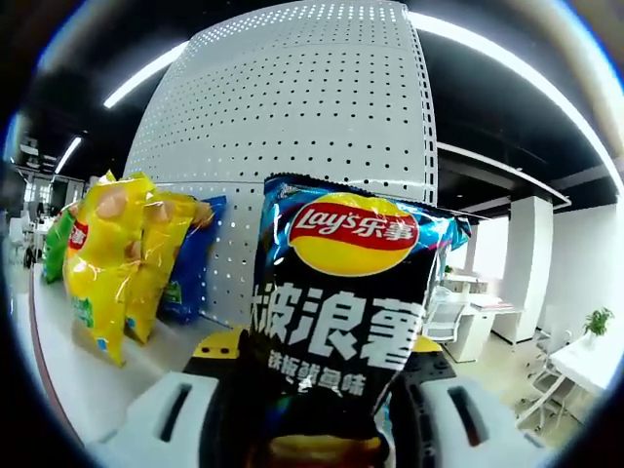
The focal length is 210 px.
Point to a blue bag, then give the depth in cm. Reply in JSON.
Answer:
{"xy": [190, 263], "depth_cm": 23.0}

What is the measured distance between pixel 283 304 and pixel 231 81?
426 mm

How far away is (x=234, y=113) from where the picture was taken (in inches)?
11.20

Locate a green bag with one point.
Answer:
(57, 244)

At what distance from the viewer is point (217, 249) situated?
0.278m

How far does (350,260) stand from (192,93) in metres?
0.504

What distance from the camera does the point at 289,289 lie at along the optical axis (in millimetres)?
69

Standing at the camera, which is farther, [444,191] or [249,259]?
[444,191]

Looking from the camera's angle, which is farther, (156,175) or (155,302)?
(156,175)

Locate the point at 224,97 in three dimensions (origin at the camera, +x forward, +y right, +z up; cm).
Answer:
(29.2, -18.0, 25.6)

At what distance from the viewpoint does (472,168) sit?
2.266 meters

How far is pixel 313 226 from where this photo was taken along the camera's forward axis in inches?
3.02

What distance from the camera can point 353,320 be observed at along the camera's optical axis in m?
0.061

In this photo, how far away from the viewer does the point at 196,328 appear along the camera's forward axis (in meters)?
0.222

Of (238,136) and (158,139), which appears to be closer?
(238,136)

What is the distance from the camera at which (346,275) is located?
0.220 ft

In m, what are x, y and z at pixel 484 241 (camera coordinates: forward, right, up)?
(3.816, 3.932, -0.166)

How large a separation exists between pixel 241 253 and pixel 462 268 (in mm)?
5662

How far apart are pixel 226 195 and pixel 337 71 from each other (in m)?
0.266
